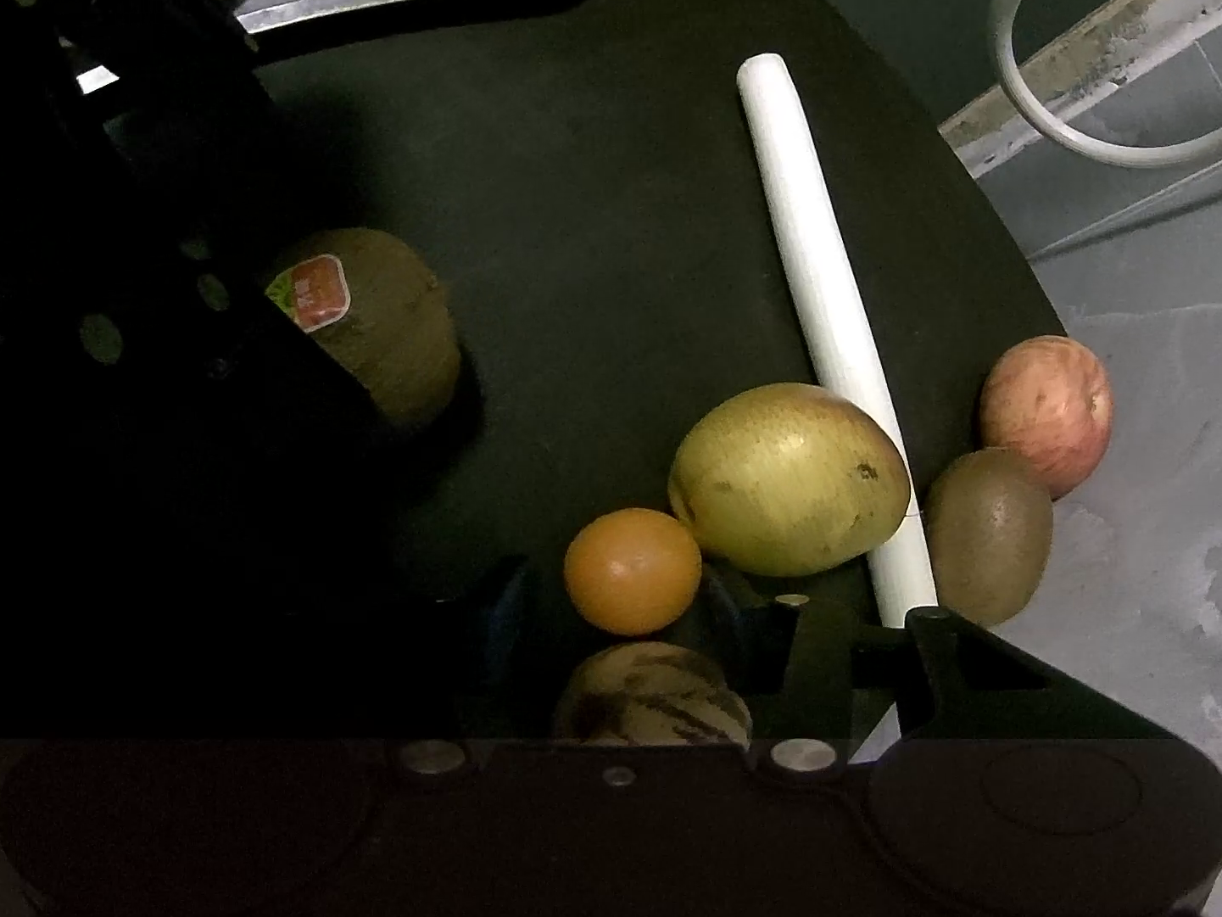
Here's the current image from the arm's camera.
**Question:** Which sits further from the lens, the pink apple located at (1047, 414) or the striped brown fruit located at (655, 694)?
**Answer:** The pink apple.

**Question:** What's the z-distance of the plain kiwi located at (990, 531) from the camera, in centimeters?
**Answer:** 18.8 cm.

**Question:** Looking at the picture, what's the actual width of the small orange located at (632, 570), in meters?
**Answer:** 0.035 m.

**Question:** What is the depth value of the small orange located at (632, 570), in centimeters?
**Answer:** 15.3 cm.

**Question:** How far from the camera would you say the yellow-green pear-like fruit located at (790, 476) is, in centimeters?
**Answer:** 15.2 cm.

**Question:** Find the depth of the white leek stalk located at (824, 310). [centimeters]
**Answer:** 20.3 cm.

